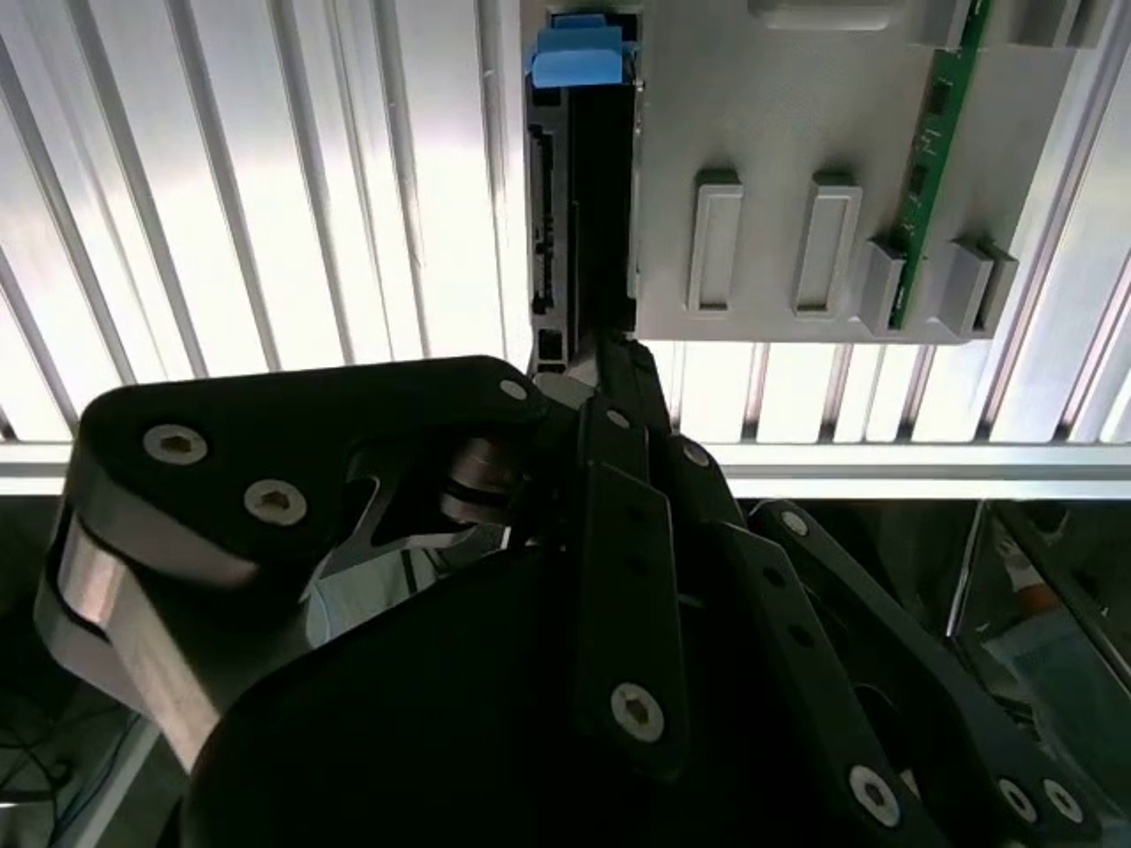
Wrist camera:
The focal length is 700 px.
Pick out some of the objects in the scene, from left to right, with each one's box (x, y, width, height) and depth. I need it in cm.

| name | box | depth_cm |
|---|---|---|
| blue plastic clip | [528, 14, 106, 74] | 12.4 |
| black connector slot | [530, 125, 25, 191] | 16.1 |
| green circuit board | [889, 0, 104, 330] | 24.7 |

